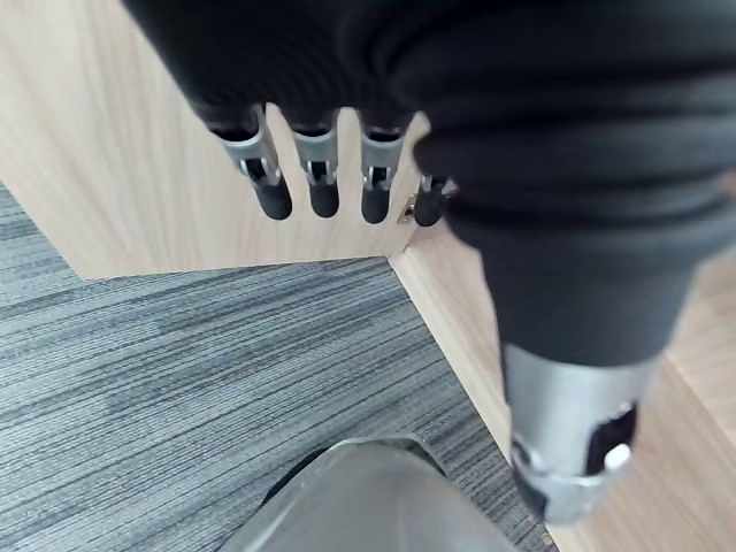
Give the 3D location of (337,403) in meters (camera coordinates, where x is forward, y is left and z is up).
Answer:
(0.489, 0.056, -0.167)

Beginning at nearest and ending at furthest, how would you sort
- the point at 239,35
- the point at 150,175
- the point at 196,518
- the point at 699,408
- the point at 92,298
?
the point at 239,35 < the point at 150,175 < the point at 196,518 < the point at 92,298 < the point at 699,408

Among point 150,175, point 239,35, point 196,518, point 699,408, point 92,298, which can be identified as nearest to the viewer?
point 239,35

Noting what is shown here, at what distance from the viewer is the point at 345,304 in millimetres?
567

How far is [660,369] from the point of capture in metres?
0.581

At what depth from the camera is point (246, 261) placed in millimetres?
470

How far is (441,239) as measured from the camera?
0.589 meters

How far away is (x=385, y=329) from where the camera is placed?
566 millimetres

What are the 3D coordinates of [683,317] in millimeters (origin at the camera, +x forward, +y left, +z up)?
(576, -507, -57)

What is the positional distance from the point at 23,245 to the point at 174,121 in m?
0.387

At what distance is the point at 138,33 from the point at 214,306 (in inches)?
14.40

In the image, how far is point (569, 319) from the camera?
0.039 metres

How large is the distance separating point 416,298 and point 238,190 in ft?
1.138

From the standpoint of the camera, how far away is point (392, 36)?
0.140 feet

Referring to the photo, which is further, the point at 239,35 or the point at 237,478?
the point at 237,478

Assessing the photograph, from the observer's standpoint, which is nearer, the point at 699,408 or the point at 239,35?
the point at 239,35

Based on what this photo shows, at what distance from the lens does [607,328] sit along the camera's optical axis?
3.8 centimetres

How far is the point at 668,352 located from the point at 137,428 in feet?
2.658

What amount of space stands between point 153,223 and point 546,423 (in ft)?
1.285

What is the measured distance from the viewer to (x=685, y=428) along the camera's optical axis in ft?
1.766

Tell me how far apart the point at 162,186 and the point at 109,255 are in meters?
0.134

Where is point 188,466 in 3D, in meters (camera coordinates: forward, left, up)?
(0.402, 0.219, -0.211)

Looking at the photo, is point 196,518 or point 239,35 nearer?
point 239,35
